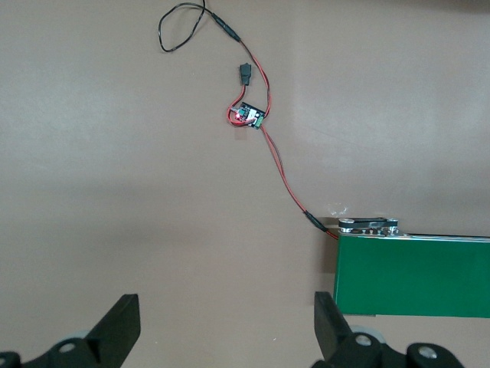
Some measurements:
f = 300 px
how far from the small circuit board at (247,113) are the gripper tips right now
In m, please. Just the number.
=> 0.444
